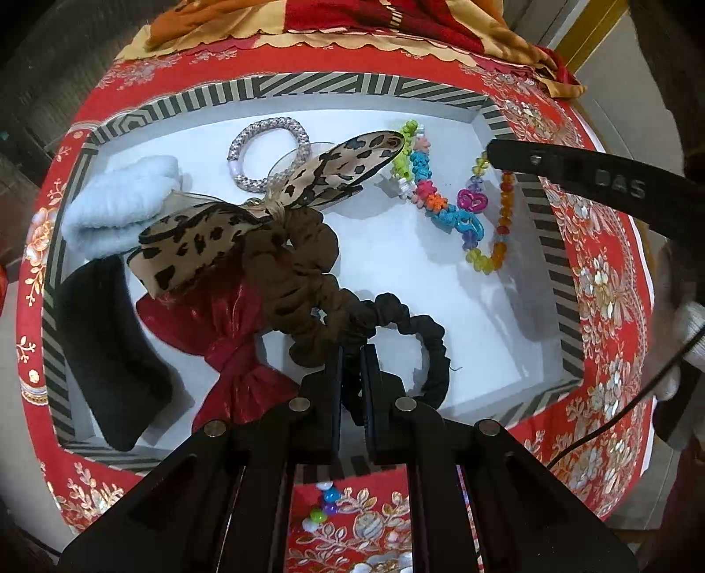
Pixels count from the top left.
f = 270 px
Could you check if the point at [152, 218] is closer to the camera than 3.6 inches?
No
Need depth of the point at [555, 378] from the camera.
5.3 inches
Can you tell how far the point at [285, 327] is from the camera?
4.7 inches
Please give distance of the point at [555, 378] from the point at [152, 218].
10.6 inches
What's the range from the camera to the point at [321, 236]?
5.3 inches
